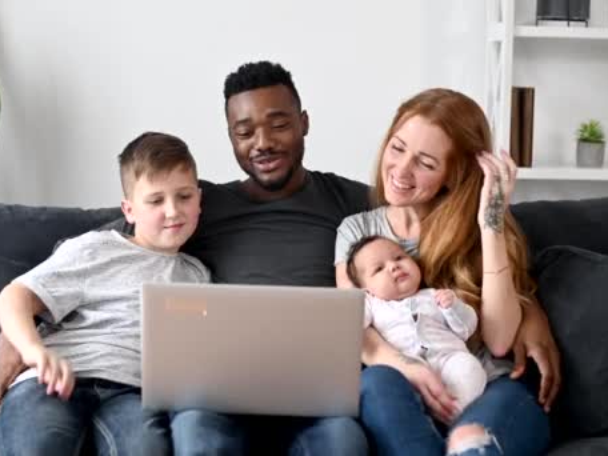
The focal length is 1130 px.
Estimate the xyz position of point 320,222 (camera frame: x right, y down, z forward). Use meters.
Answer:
(0.04, -0.01, 2.49)

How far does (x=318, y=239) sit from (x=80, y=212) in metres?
0.54

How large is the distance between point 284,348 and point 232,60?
6.57 feet

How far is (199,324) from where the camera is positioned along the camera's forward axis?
1.84 metres

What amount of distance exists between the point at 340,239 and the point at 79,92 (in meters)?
1.65

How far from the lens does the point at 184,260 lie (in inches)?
93.5

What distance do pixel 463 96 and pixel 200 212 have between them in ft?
2.02

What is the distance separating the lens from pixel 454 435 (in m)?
1.91

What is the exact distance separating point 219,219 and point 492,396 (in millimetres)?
741

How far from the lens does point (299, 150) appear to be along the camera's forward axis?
257 cm

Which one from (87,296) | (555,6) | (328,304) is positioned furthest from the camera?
(555,6)

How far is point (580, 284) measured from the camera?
88.2 inches

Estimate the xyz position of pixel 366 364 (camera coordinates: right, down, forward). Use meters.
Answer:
(0.12, 0.27, 2.21)

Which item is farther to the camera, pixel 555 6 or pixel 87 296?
pixel 555 6

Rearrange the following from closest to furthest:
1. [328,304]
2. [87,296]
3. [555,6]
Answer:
[328,304] → [87,296] → [555,6]

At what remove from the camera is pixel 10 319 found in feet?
6.88

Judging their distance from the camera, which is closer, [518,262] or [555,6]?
[518,262]

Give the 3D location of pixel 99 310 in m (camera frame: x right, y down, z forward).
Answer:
(-0.41, 0.16, 2.23)

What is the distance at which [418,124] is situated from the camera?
2336mm

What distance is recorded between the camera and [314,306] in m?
1.84

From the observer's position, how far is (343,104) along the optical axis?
3.72 m

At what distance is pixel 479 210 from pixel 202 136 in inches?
63.7

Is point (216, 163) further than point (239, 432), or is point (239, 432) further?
point (216, 163)
